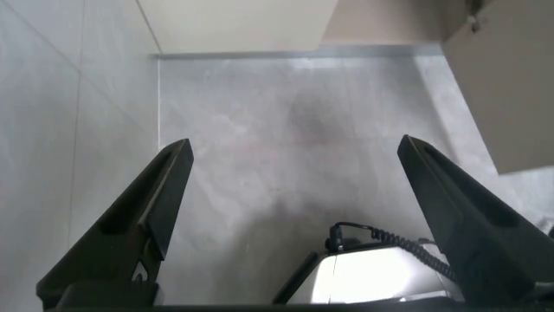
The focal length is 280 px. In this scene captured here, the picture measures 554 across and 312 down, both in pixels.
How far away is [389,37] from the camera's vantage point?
0.784 metres

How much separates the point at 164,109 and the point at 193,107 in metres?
0.079

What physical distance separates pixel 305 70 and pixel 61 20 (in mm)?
646

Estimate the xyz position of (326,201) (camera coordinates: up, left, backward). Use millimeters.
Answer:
(-118, -140, -790)

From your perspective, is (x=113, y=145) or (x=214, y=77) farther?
(x=214, y=77)

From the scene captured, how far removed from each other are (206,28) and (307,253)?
608mm

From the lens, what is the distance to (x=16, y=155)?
0.912 feet

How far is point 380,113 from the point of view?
2.862 feet

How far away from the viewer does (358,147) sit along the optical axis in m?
0.839

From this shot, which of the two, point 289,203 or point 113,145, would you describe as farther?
point 289,203

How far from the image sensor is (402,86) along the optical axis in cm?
90.2

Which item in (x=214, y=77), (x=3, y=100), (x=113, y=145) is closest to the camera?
(x=3, y=100)

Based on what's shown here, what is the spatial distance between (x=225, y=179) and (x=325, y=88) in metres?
0.409

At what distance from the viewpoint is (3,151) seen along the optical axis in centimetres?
26.3

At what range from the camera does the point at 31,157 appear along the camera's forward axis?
299 millimetres

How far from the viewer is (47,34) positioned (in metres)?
0.322

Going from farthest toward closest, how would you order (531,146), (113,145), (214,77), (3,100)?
1. (214,77)
2. (531,146)
3. (113,145)
4. (3,100)

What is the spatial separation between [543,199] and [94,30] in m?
1.234

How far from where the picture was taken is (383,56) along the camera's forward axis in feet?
3.023

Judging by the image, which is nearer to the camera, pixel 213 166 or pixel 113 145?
pixel 113 145

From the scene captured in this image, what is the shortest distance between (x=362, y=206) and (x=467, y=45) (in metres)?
0.509

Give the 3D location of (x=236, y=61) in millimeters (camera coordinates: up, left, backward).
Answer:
(295, 121, -852)

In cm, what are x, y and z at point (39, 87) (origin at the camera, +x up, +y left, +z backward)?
(8.0, 26.5, -31.0)
